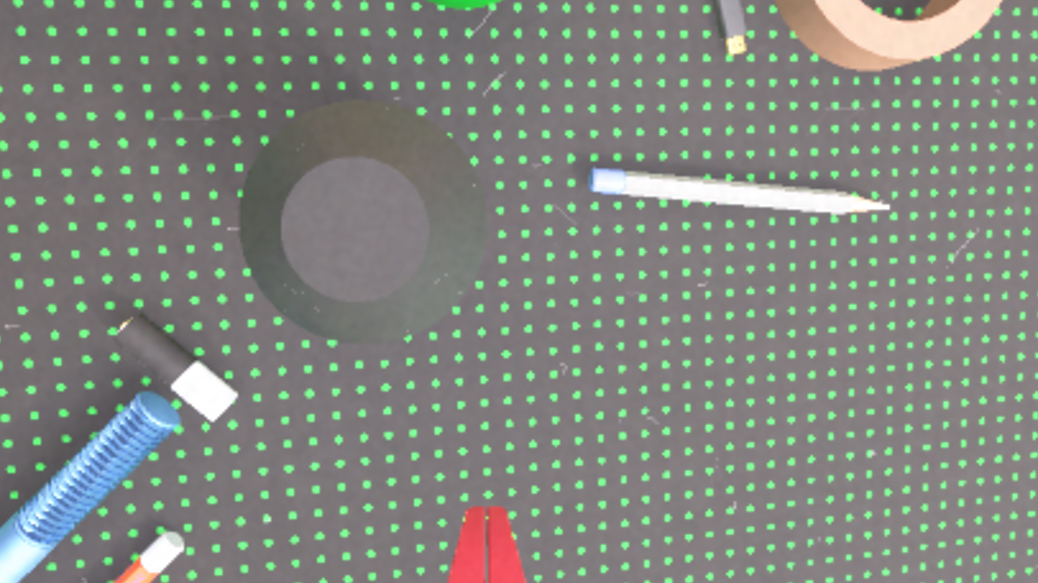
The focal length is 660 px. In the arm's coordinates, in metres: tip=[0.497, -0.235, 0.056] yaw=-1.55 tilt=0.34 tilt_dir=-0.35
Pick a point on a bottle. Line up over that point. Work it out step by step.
Bottle: pixel (364, 221)
Spot straight below the gripper: (447, 377)
Error right in the image ≈ -0.026 m
Error up in the image ≈ 0.073 m
Image right, in the arm's axes = (cos(yaw), sin(yaw)) = (cos(-1.55), sin(-1.55)) = (0.021, -1.000)
Image up, in the arm's axes = (-sin(yaw), cos(yaw)) = (1.000, 0.021)
Move = error right · image right + error up · image up = -0.026 · (0.021, -1.000) + 0.073 · (1.000, 0.021) = (0.072, 0.028) m
New position = tip + move = (0.497, -0.235) + (0.072, 0.028) = (0.569, -0.207) m
Distance to move = √(0.072² + 0.028²) = 0.077 m
Lined up already (within 0.02 m)? 0.077 ≥ 0.02, so no
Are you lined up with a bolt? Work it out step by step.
Bolt: pixel (21, 543)
Spot straight below the gripper: (447, 377)
Error right in the image ≈ -0.160 m
Error up in the image ≈ -0.049 m
Image right, in the arm's axes = (cos(yaw), sin(yaw)) = (cos(-1.55), sin(-1.55)) = (0.021, -1.000)
Image up, in the arm's axes = (-sin(yaw), cos(yaw)) = (1.000, 0.021)
Move = error right · image right + error up · image up = -0.160 · (0.021, -1.000) + (-0.049) · (1.000, 0.021) = (-0.052, 0.159) m
New position = tip + move = (0.497, -0.235) + (-0.052, 0.159) = (0.445, -0.076) m
Distance to move = √((-0.052)² + 0.159²) = 0.167 m
Lined up (within 0.02 m)? 0.167 ≥ 0.02, so no
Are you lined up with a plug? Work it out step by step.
Plug: pixel (727, 1)
Spot straight below the gripper: (447, 377)
Error right in the image ≈ 0.124 m
Error up in the image ≈ 0.164 m
Image right, in the arm's axes = (cos(yaw), sin(yaw)) = (cos(-1.55), sin(-1.55)) = (0.021, -1.000)
Image up, in the arm's axes = (-sin(yaw), cos(yaw)) = (1.000, 0.021)
Move = error right · image right + error up · image up = 0.124 · (0.021, -1.000) + 0.164 · (1.000, 0.021) = (0.167, -0.121) m
New position = tip + move = (0.497, -0.235) + (0.167, -0.121) = (0.664, -0.356) m
Distance to move = √(0.167² + (-0.121)²) = 0.206 m
Lined up (within 0.02 m)? 0.206 ≥ 0.02, so no
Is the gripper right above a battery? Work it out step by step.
Battery: pixel (175, 366)
Spot straight below the gripper: (447, 377)
Error right in the image ≈ -0.108 m
Error up in the image ≈ 0.013 m
Image right, in the arm's axes = (cos(yaw), sin(yaw)) = (cos(-1.55), sin(-1.55)) = (0.021, -1.000)
Image up, in the arm's axes = (-sin(yaw), cos(yaw)) = (1.000, 0.021)
Move = error right · image right + error up · image up = -0.108 · (0.021, -1.000) + 0.013 · (1.000, 0.021) = (0.011, 0.108) m
New position = tip + move = (0.497, -0.235) + (0.011, 0.108) = (0.508, -0.127) m
Distance to move = √(0.011² + 0.108²) = 0.109 m
Lined up (within 0.02 m)? 0.109 ≥ 0.02, so no
